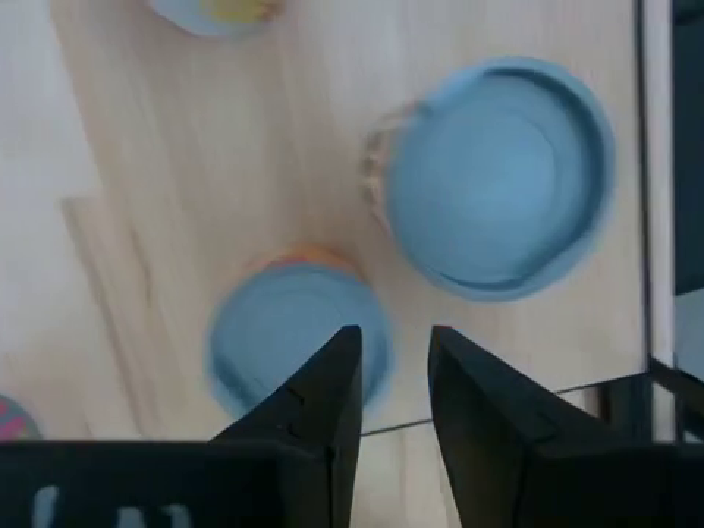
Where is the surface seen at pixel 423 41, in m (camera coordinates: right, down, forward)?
(0.029, -0.090, 0.194)

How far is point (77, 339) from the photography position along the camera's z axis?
230 mm

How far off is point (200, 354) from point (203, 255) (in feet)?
0.165

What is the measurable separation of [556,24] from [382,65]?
0.077m

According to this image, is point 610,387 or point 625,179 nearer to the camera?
point 625,179

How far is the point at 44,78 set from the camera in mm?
203

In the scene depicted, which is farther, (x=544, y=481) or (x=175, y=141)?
(x=175, y=141)

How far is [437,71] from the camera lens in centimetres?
19.9

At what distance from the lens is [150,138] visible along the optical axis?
0.212m

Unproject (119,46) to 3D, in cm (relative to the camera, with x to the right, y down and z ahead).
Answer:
(-9.9, -9.3, 20.2)

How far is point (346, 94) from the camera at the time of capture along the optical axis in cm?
19.5

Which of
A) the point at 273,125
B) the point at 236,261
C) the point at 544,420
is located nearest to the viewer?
the point at 544,420

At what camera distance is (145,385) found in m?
0.238

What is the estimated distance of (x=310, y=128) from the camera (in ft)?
0.658

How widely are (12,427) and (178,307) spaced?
3.85 inches

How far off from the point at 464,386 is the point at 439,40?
161 mm

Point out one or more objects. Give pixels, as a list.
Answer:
- small blue-topped can (295,345)

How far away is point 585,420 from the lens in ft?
0.213
